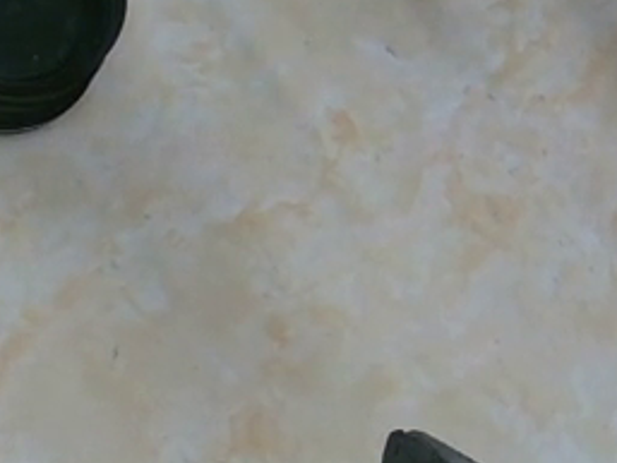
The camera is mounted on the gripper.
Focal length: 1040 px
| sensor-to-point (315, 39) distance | 524 mm |
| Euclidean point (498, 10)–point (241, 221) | 207 mm |
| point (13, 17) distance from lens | 405 mm |
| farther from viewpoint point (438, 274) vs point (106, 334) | point (438, 274) |
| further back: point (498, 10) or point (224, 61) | point (498, 10) |
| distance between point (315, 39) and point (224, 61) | 52 mm |
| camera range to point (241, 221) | 459 mm |
